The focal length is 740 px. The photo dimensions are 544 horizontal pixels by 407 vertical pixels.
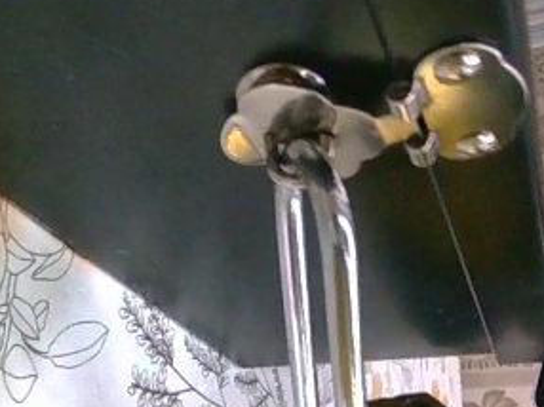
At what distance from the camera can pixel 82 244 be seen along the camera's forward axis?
0.466ft

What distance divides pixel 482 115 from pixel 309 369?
1.90 inches

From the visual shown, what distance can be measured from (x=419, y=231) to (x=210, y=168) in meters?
0.037

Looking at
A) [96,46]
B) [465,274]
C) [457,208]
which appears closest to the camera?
[96,46]

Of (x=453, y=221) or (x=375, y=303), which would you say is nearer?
(x=453, y=221)

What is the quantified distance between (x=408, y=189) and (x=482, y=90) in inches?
1.02

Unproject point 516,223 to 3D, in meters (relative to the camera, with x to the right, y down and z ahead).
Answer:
(0.039, 0.004, 0.123)

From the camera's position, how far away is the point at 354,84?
0.097 metres

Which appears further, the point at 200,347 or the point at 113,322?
the point at 200,347

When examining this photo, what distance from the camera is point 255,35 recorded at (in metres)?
0.091

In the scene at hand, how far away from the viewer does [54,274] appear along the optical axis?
13.7cm

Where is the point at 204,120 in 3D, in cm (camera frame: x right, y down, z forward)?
(-1.0, -1.1, 10.6)

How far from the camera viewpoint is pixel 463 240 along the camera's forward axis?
0.128m

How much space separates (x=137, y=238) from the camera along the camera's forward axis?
139 mm

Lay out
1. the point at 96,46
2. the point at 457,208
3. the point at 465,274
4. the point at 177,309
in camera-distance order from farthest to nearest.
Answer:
the point at 177,309, the point at 465,274, the point at 457,208, the point at 96,46

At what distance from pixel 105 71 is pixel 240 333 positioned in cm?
9.9

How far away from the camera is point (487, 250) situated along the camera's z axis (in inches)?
5.15

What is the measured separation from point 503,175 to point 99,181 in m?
0.062

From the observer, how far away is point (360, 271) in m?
0.139

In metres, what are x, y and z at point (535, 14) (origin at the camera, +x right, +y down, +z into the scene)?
(0.256, -0.183, 0.778)

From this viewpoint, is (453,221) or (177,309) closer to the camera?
(453,221)

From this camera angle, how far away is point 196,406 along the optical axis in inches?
7.21
